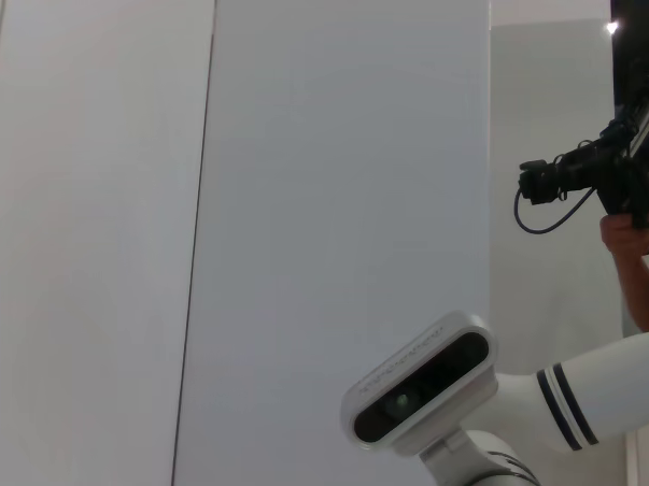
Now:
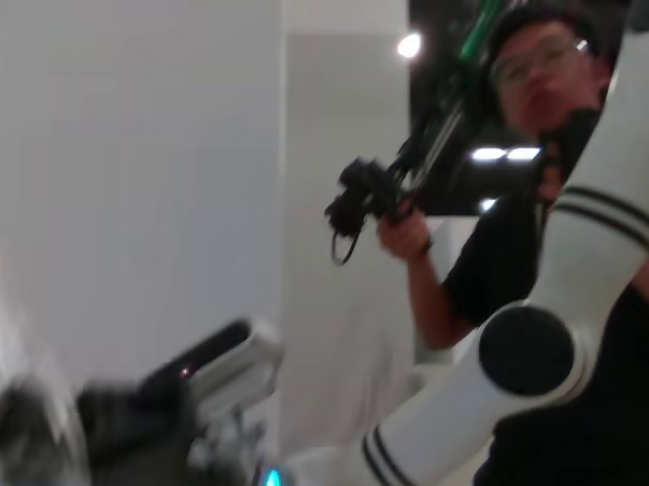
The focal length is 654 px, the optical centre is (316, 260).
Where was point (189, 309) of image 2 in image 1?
[398, 305]
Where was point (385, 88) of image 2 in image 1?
[588, 74]
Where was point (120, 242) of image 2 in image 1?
[333, 241]
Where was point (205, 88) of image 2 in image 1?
[412, 92]
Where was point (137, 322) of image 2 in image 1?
[350, 315]
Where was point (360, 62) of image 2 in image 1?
[559, 49]
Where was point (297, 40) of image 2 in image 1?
[491, 32]
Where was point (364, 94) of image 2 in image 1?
[564, 82]
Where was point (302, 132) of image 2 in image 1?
[496, 126]
